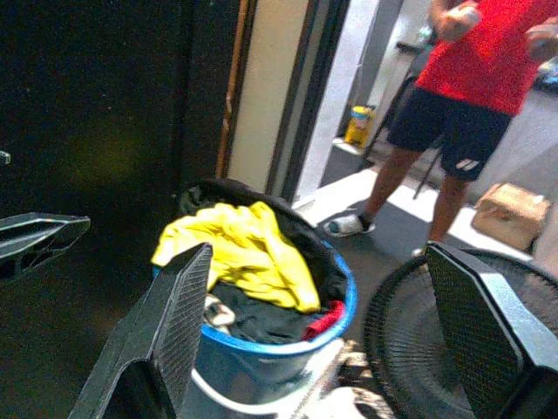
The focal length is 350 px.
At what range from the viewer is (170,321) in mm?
76

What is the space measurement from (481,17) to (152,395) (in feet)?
4.501

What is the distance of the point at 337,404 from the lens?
0.762 m

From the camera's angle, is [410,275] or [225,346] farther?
[410,275]

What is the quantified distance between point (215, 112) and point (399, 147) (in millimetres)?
954

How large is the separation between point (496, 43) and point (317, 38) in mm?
557

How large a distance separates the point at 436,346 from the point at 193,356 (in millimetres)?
569

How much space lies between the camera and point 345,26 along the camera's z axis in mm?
1207

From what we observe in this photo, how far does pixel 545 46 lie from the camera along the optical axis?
3.281 feet

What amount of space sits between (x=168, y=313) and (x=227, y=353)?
377 millimetres

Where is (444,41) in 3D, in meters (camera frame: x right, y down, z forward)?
(0.566, -0.563, 1.187)

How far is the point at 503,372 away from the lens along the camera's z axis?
71 mm

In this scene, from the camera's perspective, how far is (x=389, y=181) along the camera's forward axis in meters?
1.479

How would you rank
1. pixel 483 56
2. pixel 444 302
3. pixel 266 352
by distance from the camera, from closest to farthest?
pixel 444 302
pixel 266 352
pixel 483 56

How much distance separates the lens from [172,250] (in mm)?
496

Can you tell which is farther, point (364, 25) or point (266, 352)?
point (364, 25)

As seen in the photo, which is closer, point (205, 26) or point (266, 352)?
point (266, 352)

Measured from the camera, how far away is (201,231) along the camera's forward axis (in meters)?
0.531

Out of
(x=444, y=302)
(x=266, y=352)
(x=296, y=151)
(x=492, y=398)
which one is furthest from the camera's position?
(x=296, y=151)

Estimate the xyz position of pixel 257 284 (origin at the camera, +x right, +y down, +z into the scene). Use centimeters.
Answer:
(-2.8, 10.7, 48.9)

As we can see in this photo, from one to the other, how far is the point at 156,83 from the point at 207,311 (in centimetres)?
34.1

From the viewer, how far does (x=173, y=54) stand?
529 mm

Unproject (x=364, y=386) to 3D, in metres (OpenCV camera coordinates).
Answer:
(0.205, 0.426, 0.837)
